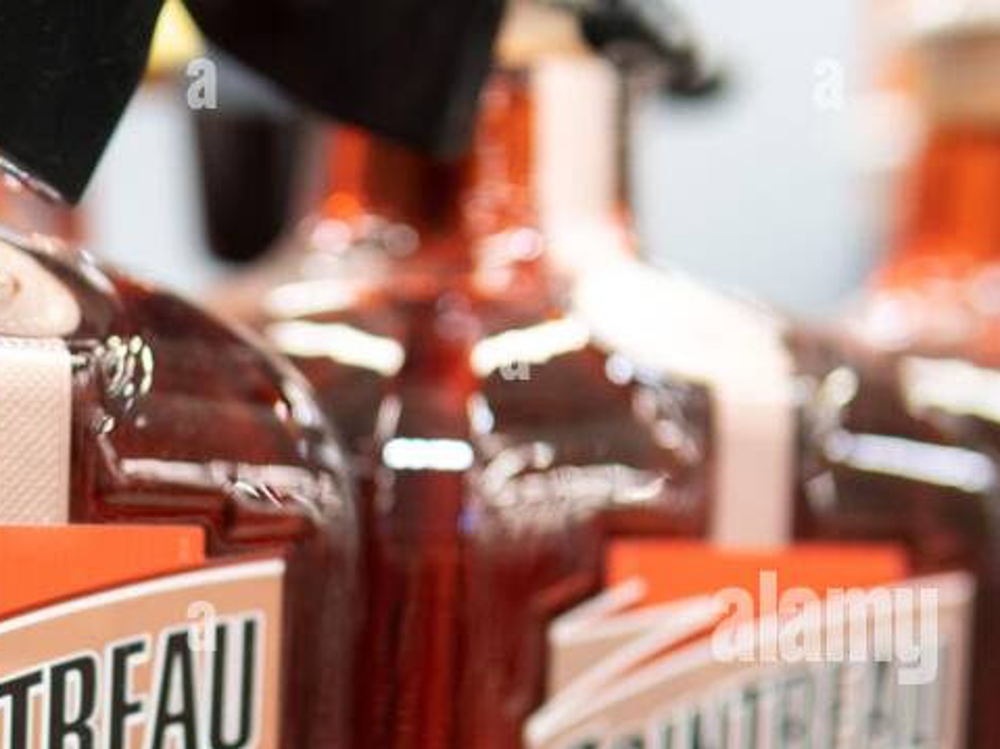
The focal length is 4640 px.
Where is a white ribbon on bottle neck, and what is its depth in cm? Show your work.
Position in the image: (662, 305)
Edge pixels: (533, 65), (794, 533)
Size in the image = √((794 − 533)² + (533 − 65)²) = 536 px
Actual size ≈ 6.0 cm
Depth = focal length × actual size / size in the image = 4640 × 6.0 / 536 = 51.9 cm
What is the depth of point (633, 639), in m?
0.507
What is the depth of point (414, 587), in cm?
50.3
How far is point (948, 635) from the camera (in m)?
0.532
